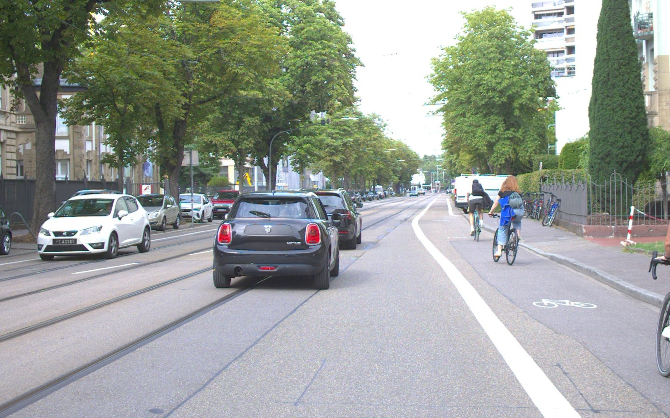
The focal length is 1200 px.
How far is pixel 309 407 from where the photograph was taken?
27.1ft

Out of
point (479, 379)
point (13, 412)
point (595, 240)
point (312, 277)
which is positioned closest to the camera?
point (13, 412)

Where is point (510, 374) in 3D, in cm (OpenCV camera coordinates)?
(146, 139, 981)

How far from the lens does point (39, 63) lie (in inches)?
1471

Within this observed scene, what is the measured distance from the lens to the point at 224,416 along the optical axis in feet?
26.3

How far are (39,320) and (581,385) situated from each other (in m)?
6.61

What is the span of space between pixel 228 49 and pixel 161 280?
33303 millimetres

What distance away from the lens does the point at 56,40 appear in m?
35.9

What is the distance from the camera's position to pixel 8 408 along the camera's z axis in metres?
8.06

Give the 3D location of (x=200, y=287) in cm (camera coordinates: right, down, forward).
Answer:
(-193, 121, 1751)

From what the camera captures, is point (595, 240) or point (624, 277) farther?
point (595, 240)

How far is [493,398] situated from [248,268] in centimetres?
810

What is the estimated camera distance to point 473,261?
23701mm

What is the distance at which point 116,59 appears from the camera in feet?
144

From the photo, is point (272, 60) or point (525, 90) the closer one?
point (272, 60)

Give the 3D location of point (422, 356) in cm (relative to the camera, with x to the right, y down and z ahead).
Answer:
(80, 135, 1072)

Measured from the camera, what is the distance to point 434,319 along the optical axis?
13.7m

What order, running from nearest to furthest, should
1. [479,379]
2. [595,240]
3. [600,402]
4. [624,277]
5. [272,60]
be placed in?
[600,402] < [479,379] < [624,277] < [595,240] < [272,60]

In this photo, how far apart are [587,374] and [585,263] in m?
12.7

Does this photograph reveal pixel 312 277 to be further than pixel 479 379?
Yes

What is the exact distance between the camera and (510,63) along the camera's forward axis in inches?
3126

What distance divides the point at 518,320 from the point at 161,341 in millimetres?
4365

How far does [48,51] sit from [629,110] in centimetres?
1671
